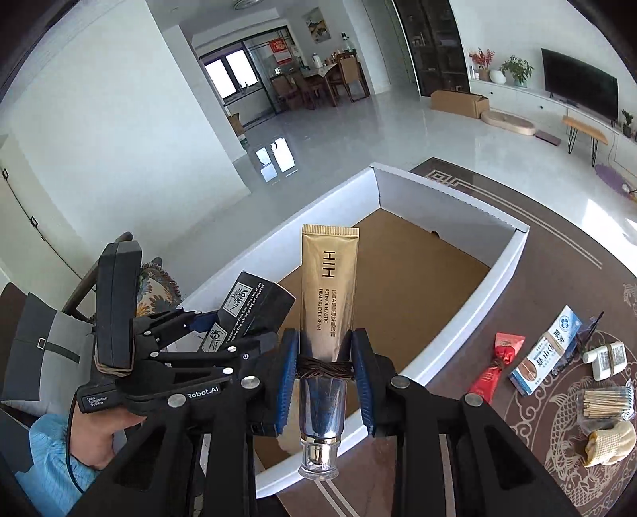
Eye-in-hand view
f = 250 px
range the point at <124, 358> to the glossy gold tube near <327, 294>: 0.124 m.
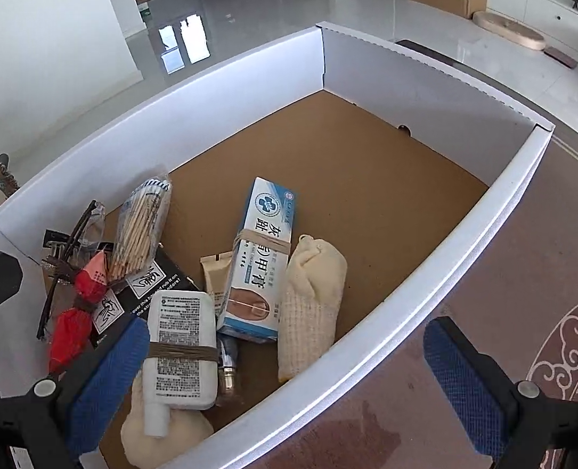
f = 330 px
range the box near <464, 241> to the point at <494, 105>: 0.170 m.
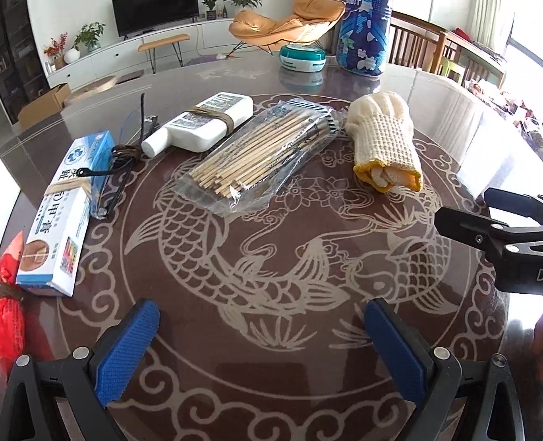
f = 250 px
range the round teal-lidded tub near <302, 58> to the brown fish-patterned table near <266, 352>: 0.370 m.
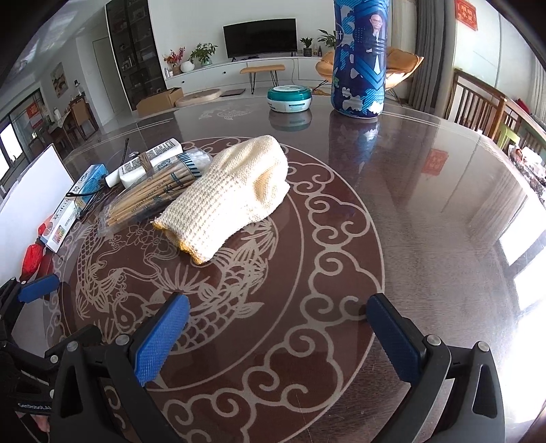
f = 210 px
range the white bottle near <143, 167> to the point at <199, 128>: 0.126 m.
